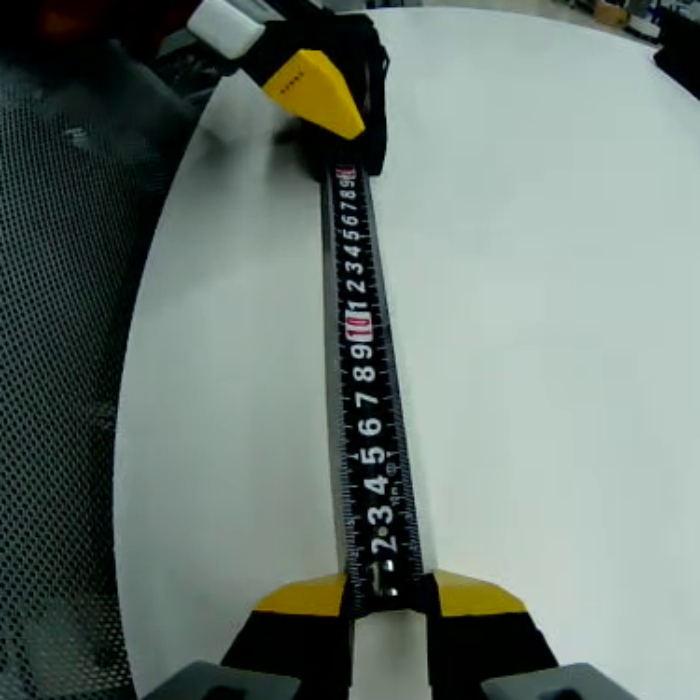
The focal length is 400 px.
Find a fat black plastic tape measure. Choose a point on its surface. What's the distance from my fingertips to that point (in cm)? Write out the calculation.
Where the fingertips would meet: pixel (391, 571), depth ≈ 12.5 cm
Fat black plastic tape measure: pixel (378, 518), depth ≈ 12.1 cm
Ahead = object depth - fingertip depth = 12.1 - 12.5 = -0.4 cm
Right of the fingertips ≈ -0.5 cm
Down from the fingertips ≈ -2.1 cm
Distance = √(ahead² + right² + down²) = √((-0.4)² + (-0.5)² + (-2.1)²) = 2.2 cm
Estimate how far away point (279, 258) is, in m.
0.177
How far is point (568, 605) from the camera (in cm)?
11.7
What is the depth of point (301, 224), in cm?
18.4
